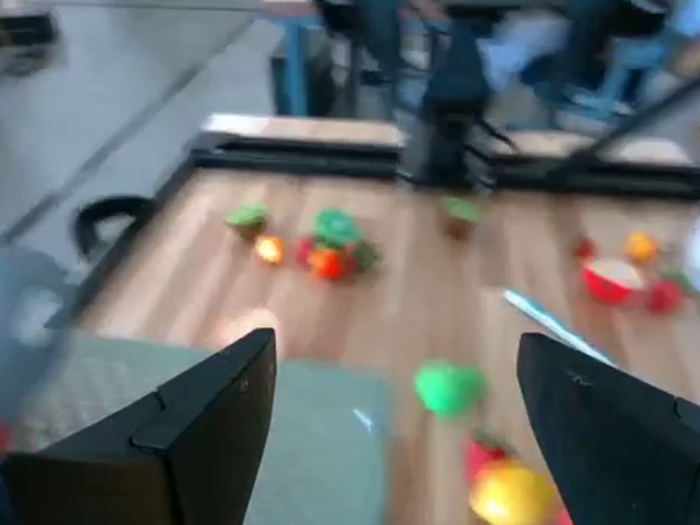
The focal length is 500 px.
Query: the move, not forward, that aims the claw at the yellow lemon at (513, 495) in millimetres?
Result: Right 98 millimeters, down 196 millimeters
Query: How far in front of the tool tip does the yellow lemon at (513, 495) sit along the approach axis, ignoring sideways offset in millimetres?
Result: About 164 millimeters
